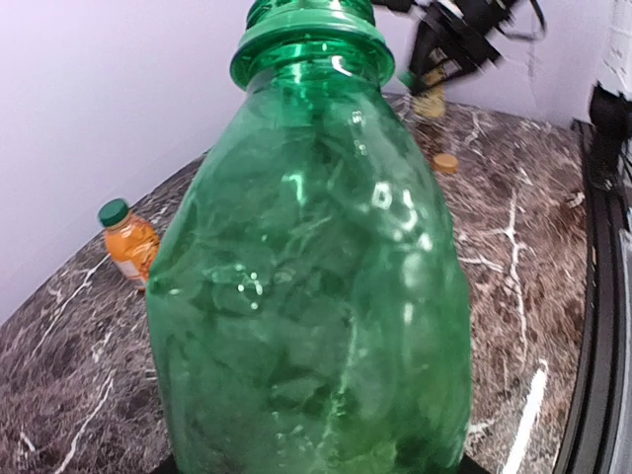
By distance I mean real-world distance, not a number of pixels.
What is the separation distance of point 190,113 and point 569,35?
2.802 ft

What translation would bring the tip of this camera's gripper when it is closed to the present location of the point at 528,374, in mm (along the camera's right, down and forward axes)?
(201, 71, 156)

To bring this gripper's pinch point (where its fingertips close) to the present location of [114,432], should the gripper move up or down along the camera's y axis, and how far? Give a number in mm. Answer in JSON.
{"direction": "down", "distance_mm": 142}

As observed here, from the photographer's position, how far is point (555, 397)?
224 mm

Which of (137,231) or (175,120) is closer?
(137,231)

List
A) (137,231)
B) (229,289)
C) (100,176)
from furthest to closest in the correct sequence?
(100,176), (137,231), (229,289)

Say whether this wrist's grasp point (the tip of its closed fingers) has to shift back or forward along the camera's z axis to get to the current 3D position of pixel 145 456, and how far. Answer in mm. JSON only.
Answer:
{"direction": "forward", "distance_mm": 154}

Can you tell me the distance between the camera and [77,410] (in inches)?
11.21

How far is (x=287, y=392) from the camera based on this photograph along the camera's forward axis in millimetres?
45

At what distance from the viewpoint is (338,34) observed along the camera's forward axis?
6.5 centimetres

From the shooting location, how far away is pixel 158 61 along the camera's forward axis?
0.555 meters

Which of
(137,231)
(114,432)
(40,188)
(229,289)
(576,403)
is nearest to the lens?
(229,289)

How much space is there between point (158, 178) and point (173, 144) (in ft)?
0.250

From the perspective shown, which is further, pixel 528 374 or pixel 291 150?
pixel 528 374

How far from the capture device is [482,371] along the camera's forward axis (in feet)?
0.864

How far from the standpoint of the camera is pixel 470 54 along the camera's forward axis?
26.7cm

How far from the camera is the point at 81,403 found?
11.48 inches

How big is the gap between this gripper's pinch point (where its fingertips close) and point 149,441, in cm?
26.5

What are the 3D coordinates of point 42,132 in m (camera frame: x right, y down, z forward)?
(-0.433, -0.172, 0.418)

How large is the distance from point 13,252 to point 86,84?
312mm

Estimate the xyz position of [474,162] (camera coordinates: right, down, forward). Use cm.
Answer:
(27.6, -12.5, 50.7)

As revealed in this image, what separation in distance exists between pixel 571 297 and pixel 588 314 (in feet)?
0.094

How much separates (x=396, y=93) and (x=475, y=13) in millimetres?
617

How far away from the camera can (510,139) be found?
549 mm

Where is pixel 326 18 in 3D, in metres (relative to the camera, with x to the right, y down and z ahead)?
(0.004, -0.048, 0.064)
